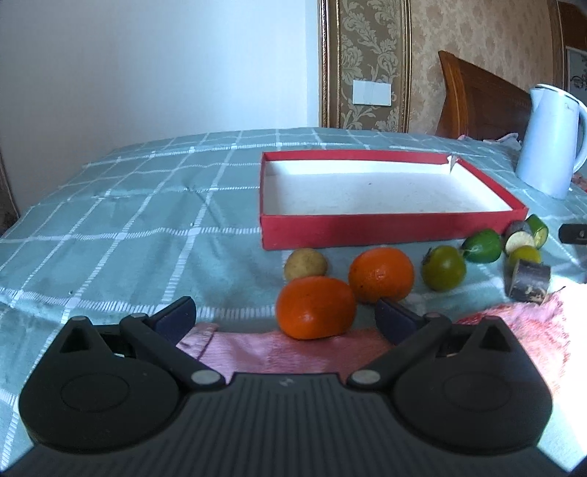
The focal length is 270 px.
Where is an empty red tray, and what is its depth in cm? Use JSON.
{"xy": [385, 229], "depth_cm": 22.6}
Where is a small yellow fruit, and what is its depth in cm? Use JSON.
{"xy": [305, 262], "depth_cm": 18.5}
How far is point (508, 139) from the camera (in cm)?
109.0
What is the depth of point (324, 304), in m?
0.13
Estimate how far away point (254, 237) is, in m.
0.25
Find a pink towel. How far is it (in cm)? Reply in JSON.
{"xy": [330, 352], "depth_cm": 12.7}
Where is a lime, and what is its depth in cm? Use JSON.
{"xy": [482, 245], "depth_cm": 19.6}
